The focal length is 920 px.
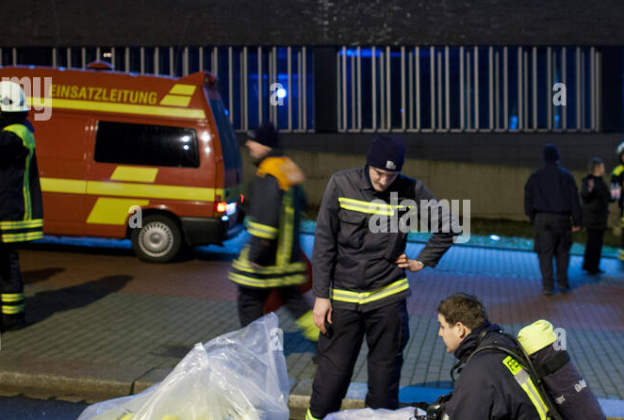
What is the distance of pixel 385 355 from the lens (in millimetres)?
5395

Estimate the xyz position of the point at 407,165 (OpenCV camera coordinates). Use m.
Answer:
(2.09, -0.98, 20.09)

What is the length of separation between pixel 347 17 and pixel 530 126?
16.8 feet

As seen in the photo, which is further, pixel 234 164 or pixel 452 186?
pixel 452 186

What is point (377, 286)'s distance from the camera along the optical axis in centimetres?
541

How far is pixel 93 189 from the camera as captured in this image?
1306cm

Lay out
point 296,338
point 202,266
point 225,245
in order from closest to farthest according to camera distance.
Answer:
point 296,338, point 202,266, point 225,245

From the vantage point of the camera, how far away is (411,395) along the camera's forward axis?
6.76 metres

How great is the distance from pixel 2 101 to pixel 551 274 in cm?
656

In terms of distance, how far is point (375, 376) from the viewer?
5.40m

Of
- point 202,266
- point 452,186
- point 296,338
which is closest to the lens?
point 296,338

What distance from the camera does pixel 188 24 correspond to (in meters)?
22.5

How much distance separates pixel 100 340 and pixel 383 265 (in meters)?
3.93

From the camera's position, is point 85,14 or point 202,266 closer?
point 202,266

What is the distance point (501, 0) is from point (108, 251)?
12443mm

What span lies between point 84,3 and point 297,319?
17360 millimetres

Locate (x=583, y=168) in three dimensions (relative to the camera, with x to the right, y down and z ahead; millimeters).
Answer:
(6498, -1018, 21576)

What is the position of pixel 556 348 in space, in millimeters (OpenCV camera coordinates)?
(1104, 628, 4054)

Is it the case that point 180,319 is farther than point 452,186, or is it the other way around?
point 452,186

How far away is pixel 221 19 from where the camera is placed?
73.7 feet

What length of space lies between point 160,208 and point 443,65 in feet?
36.7

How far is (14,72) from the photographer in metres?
13.5

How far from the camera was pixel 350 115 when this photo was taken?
884 inches
